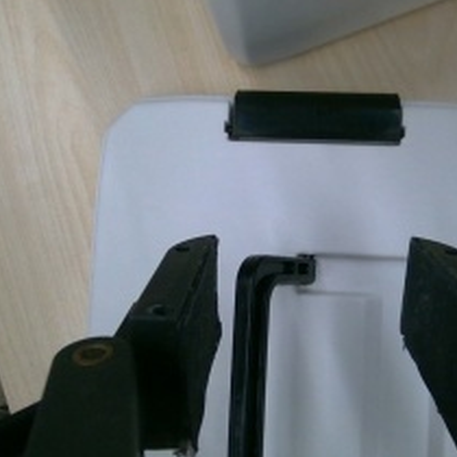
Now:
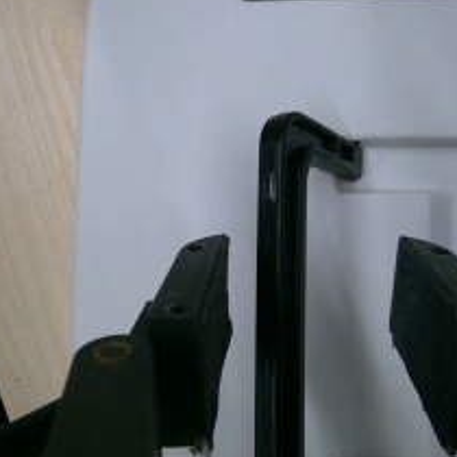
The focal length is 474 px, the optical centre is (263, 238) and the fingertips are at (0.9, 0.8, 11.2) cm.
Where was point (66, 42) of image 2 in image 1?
[82, 147]
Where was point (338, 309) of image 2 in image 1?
[290, 384]
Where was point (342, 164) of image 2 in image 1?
[299, 277]
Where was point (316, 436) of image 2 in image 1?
out of view
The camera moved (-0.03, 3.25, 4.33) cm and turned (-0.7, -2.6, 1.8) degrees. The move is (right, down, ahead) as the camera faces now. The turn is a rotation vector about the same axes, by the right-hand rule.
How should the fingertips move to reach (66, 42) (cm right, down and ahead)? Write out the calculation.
Match in image 1: (82, 147)
Lens distortion: small
Without the rotation = (82, 147) rotated by (0.7, 2.6, -1.8) degrees = (103, 148)
Disparity in y = 148 − 42 = 106 px
Pixels from centre = 148 − 238 = -90 px
Depth = (focal length × move down − pixels from centre × move ahead) ÷ disparity = (474 × 3.25 − (-90) × 4.33) ÷ 106 = (1540.5 − (-389.7)) ÷ 106 = 1930.2 ÷ 106 = 18.2 cm
Right of the camera = (x − centre x) × depth ÷ focal length = (66 − 263) × 18.2 ÷ 474 = -7.6 cm
Down from the camera = (y − centre y) × depth ÷ focal length = (42 − 238) × 18.2 ÷ 474 = -7.5 cm
Offset = (right, down, depth) − fingertips = (-7.6, -7.5, 18.2) − (0.9, 0.8, 11.2) = (-8.5, -8.3, 7.0) cm
If I closed now, would that point be between the fingertips? no
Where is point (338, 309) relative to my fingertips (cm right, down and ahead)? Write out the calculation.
Match in image 1: (290, 384)
Lens distortion: small
Without the rotation = (290, 384) rotated by (0.7, 2.6, -1.8) degrees = (316, 377)
Disparity in y = 377 − 309 = 68 px
Pixels from centre = 377 − 238 = 139 px
Depth = (focal length × move down − pixels from centre × move ahead) ÷ disparity = (474 × 3.25 − 139 × 4.33) ÷ 68 = (1540.5 − 601.87) ÷ 68 = 938.63 ÷ 68 = 13.8 cm
Right of the camera = (x − centre x) × depth ÷ focal length = (338 − 263) × 13.8 ÷ 474 = 2.2 cm
Down from the camera = (y − centre y) × depth ÷ focal length = (309 − 238) × 13.8 ÷ 474 = 2.1 cm
Offset = (right, down, depth) − fingertips = (2.2, 2.1, 13.8) − (0.9, 0.8, 11.2) = (1.3, 1.3, 2.6) cm
If I closed now, would that point be between the fingertips? no
